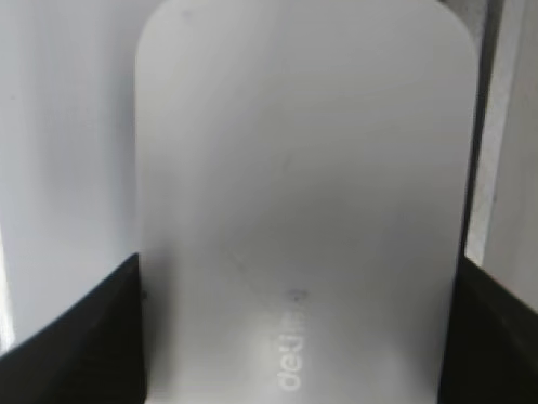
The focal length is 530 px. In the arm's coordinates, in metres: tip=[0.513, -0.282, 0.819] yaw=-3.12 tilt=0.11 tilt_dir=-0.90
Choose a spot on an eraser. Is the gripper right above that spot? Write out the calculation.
Eraser: pixel (300, 206)
Spot straight below the gripper: (291, 286)
Error right in the picture: about 0.002 m
Error up in the picture: about 0.027 m
Picture right, in the arm's axes = (cos(yaw), sin(yaw)) = (cos(-3.12), sin(-3.12)) = (-1.000, -0.022)
Picture up, in the arm's axes = (-sin(yaw), cos(yaw)) = (0.022, -1.000)
Move = error right * picture right + error up * picture up = 0.002 * (-1.000, -0.022) + 0.027 * (0.022, -1.000) = (-0.001, -0.027) m
Goal = tip + move = (0.513, -0.282) + (-0.001, -0.027) = (0.512, -0.309) m
Length of the move = sqrt((-0.001)^2 + (-0.027)^2) = 0.027 m
Lined up (within 0.02 m)? 0.027 >= 0.02, so no
